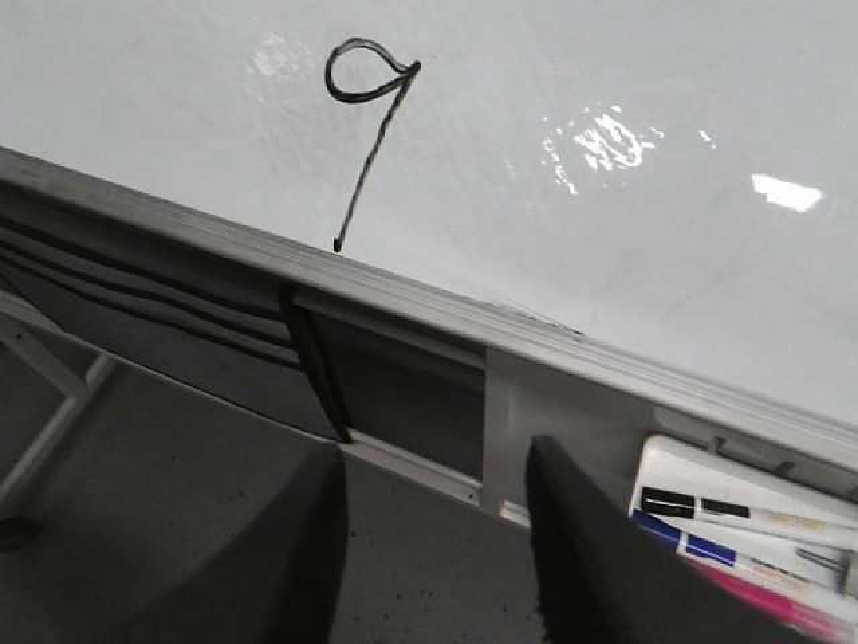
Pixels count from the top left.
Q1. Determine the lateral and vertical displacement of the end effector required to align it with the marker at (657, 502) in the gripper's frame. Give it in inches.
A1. The in-plane displacement between the gripper axis and the marker at (657, 502) amounts to 5.7 inches right and 7.6 inches down.

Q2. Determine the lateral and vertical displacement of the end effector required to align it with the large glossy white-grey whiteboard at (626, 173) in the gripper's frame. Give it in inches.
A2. The in-plane displacement between the gripper axis and the large glossy white-grey whiteboard at (626, 173) amounts to 3.3 inches right and 1.0 inches up.

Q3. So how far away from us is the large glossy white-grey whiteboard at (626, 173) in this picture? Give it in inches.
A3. In this image, the depth of the large glossy white-grey whiteboard at (626, 173) is roughly 11.1 inches.

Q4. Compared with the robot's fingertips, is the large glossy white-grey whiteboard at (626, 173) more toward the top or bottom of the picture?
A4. The large glossy white-grey whiteboard at (626, 173) is closer to the top edge than the robot's fingertips.

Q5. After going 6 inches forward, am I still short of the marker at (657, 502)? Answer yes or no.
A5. Yes

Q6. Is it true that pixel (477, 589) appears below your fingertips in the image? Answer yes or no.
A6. Yes.

